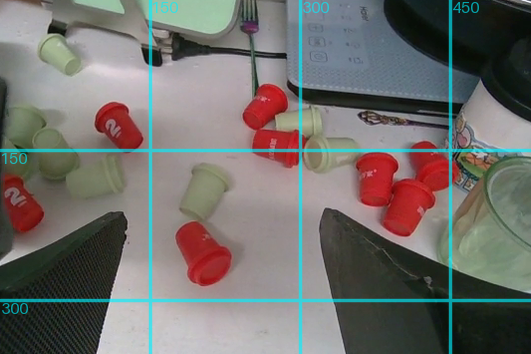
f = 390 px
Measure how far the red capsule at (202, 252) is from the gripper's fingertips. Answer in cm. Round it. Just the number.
14

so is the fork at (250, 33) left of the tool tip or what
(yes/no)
No

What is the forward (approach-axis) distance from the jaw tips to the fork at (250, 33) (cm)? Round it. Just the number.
38

